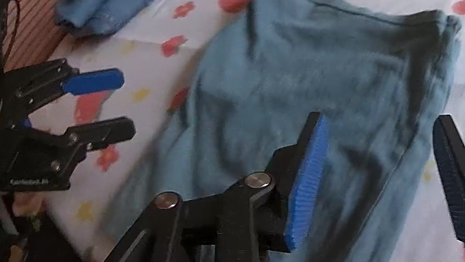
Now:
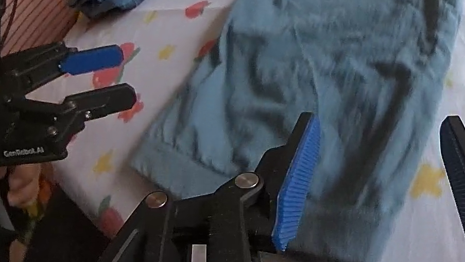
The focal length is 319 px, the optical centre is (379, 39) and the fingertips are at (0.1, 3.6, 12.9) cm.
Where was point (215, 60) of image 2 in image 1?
[183, 121]
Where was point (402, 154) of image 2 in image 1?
out of view
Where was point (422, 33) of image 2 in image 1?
[402, 114]
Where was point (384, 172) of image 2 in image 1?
out of view
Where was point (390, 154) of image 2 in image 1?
out of view
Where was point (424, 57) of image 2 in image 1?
[401, 149]
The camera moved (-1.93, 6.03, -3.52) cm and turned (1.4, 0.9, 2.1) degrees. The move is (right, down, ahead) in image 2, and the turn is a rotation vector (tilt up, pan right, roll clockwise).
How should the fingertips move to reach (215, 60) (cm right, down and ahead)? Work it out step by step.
Same point in image 1: (183, 121)
Lens distortion: too large to triangulate
Estimated depth ~ 24.8 cm
Right of the camera ~ -14.1 cm
Down from the camera ~ 1.8 cm
From the fingertips = (right, down, depth) - fingertips = (-14.1, 1.8, 24.8) - (0.1, 3.6, 12.9) = (-14.2, -1.8, 11.9) cm
Is that point where the fingertips would close? no
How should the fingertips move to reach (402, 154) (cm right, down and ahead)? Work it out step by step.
Same point in image 1: out of view, so can't triangulate
Estimated depth ~ 16.5 cm
Right of the camera ~ 1.3 cm
Down from the camera ~ 6.3 cm
From the fingertips = (right, down, depth) - fingertips = (1.3, 6.3, 16.5) - (0.1, 3.6, 12.9) = (1.2, 2.7, 3.6) cm
Is that point where the fingertips would close? no
